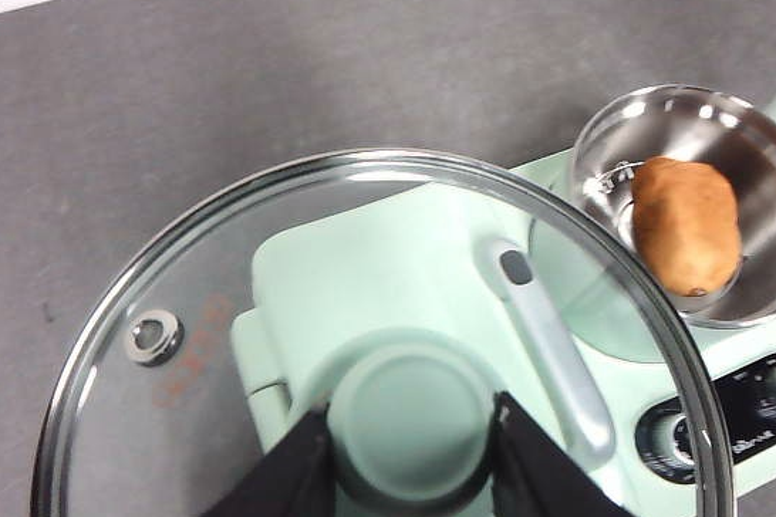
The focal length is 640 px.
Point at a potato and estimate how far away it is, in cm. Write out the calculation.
Position in the image: (684, 205)
Edge pixels: (686, 162), (686, 294)
Size in pixels = 294 − 162 = 132 px
True size ≈ 8.2 cm
Depth = focal length × true size / size in pixels = 640 × 8.2 / 132 = 39.8 cm
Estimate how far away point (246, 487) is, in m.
0.088
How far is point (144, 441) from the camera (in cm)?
16.2
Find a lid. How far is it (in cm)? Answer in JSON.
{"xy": [375, 284], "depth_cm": 21.5}
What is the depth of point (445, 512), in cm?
10.2
